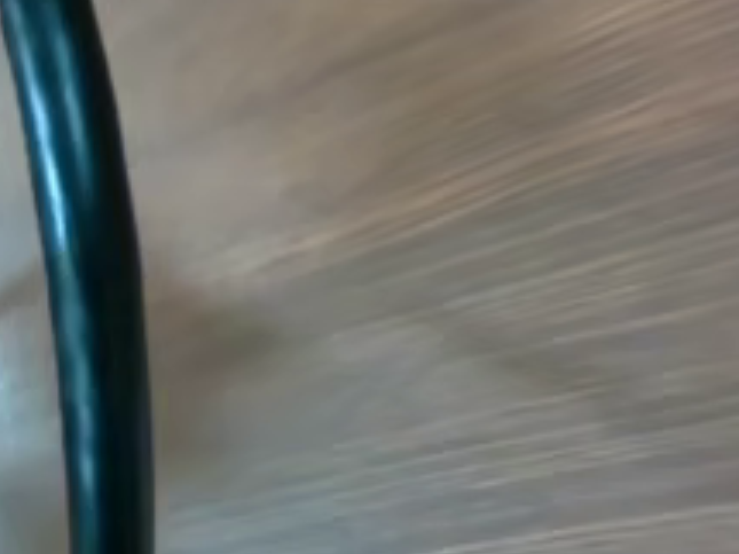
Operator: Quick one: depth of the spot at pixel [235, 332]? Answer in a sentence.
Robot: I'd say 332 mm.
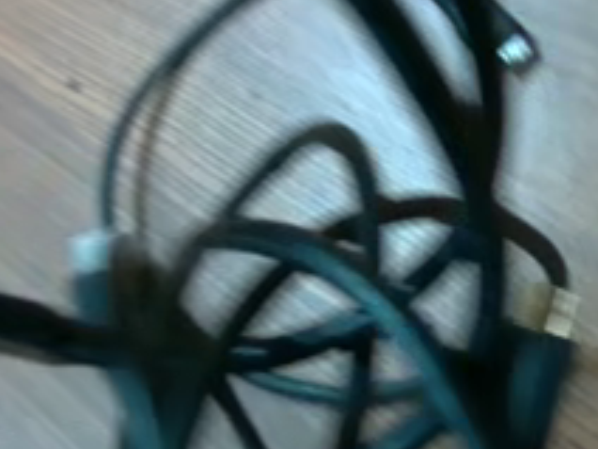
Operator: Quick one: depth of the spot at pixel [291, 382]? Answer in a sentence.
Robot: I'd say 292 mm.
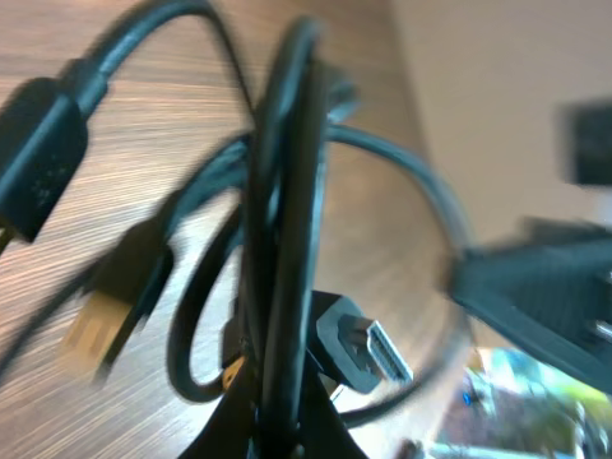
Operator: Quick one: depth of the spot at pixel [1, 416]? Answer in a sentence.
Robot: I'd say 207 mm.
